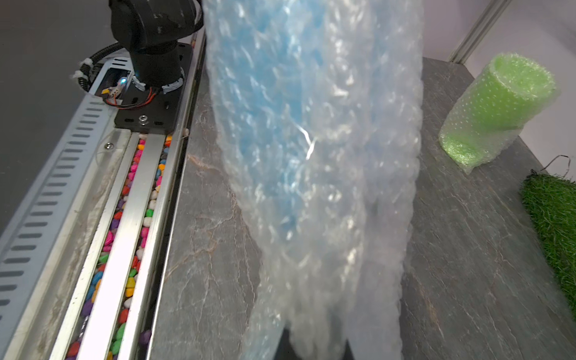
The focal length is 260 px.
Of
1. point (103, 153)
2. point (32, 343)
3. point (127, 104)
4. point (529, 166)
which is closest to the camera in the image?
point (32, 343)

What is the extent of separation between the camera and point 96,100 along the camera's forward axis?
377 millimetres

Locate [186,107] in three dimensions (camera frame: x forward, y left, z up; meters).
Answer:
(0.403, 0.153, 0.105)

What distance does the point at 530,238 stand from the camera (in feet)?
1.315

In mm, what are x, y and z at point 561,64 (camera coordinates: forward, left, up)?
(501, -597, 235)

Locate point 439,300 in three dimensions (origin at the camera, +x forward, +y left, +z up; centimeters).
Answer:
(32.0, -18.8, -13.8)

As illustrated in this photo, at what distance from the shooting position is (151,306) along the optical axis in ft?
0.880

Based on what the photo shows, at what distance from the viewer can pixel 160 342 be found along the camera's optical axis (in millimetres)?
252

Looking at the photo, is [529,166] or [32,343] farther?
[529,166]

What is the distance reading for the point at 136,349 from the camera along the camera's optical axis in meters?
0.249

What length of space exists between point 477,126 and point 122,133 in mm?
518

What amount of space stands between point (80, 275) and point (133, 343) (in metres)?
0.080

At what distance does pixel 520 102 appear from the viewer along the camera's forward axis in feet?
1.034

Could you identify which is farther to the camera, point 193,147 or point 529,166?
point 529,166

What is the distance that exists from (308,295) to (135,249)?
0.921 ft

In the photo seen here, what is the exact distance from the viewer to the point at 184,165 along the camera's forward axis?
0.352 metres

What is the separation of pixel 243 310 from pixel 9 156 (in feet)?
0.988

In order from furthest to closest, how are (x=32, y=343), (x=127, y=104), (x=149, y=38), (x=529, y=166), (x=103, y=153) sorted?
(x=529, y=166)
(x=127, y=104)
(x=103, y=153)
(x=149, y=38)
(x=32, y=343)

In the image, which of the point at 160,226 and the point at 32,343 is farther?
the point at 160,226

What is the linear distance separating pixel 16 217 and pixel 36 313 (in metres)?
0.094

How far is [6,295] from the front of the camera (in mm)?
252

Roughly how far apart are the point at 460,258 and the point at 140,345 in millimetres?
386

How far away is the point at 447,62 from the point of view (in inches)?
27.31
